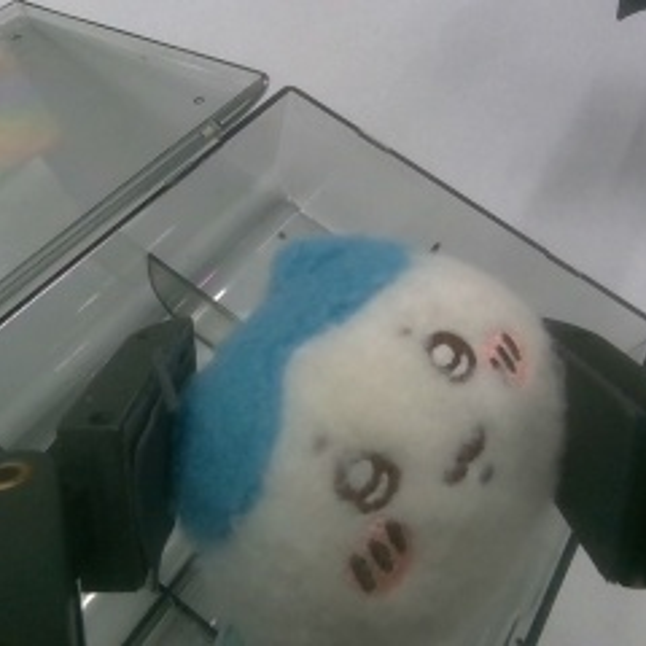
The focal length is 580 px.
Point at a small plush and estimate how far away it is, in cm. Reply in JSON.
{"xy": [370, 426], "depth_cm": 6.4}
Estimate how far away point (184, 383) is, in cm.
8.2
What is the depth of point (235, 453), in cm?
6.7
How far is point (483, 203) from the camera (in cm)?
21.9
